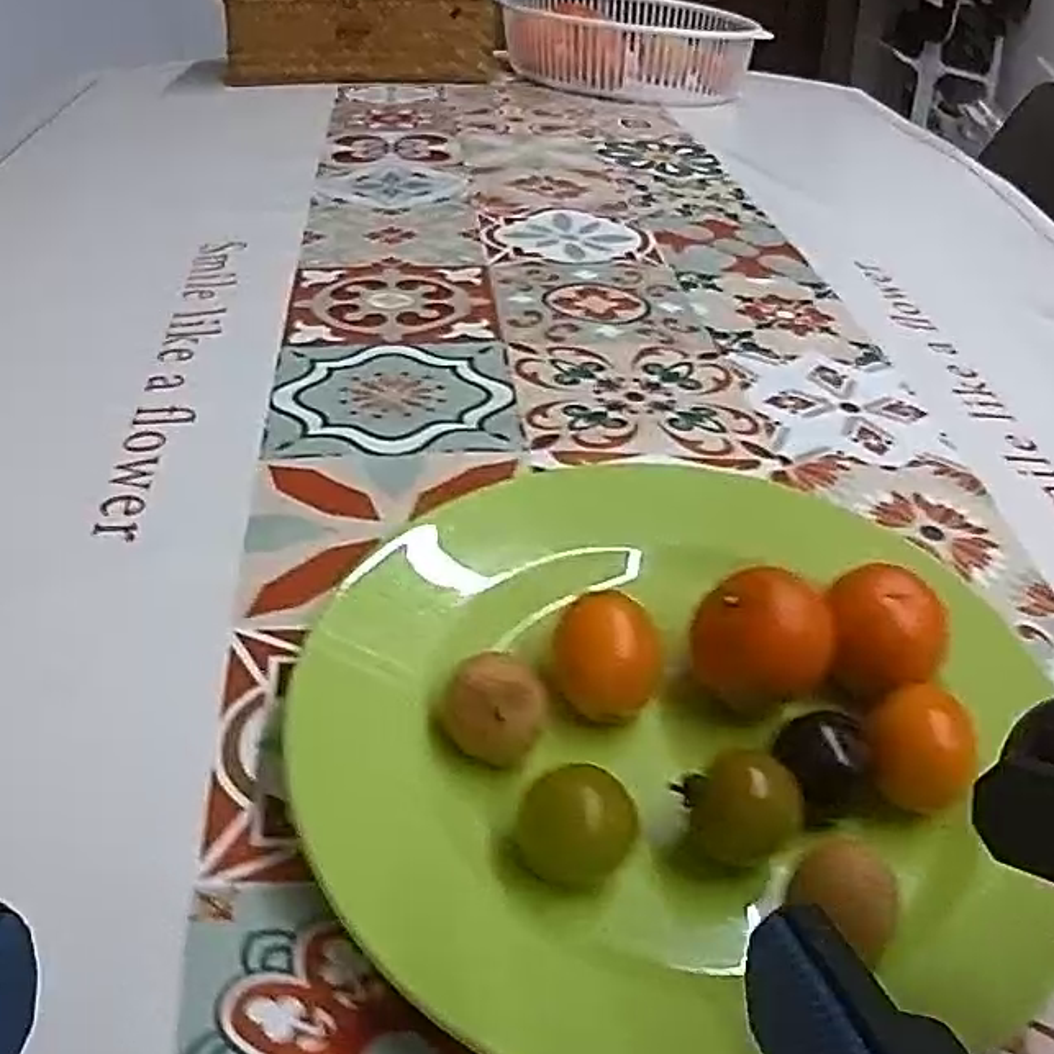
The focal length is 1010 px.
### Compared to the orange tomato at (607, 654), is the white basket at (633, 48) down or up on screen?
Up

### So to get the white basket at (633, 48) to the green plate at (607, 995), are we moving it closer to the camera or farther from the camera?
Closer

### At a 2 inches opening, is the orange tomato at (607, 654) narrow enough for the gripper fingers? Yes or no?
Yes

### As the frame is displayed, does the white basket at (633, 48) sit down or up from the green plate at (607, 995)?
Up

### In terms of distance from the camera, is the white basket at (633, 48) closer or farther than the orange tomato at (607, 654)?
Farther

